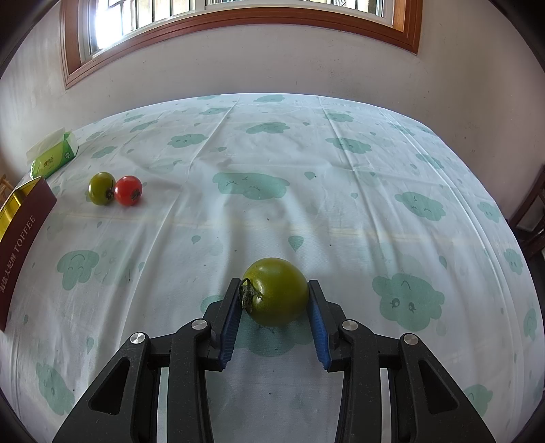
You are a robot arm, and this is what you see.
From this vantage point, how far off is the smaller green tomato @ (100,188)? Measure in mm. Use a full sentence. Answer: In camera coordinates, the smaller green tomato @ (100,188) has a depth of 162 millimetres.
From this vantage point, how far off is the cloud-print cloth @ (341,191)? Measure in mm. Use a full sentence. Answer: In camera coordinates, the cloud-print cloth @ (341,191) has a depth of 193 millimetres.
From this vantage point, how far off is the red tomato @ (128,190)? Measure in mm. Use a full sentence. Answer: In camera coordinates, the red tomato @ (128,190) has a depth of 163 millimetres.
From this vantage point, how far off is the spot at (333,184)? Measure in mm. Use a full sentence. Answer: In camera coordinates, the spot at (333,184) has a depth of 199 millimetres.
From this vantage point, how far off is the spot at (216,254)? Measure in mm. Use a full sentence. Answer: In camera coordinates, the spot at (216,254) has a depth of 145 millimetres.
From this vantage point, how far off is the spot at (226,325)? Measure in mm. Use a full sentence. Answer: In camera coordinates, the spot at (226,325) has a depth of 75 millimetres.
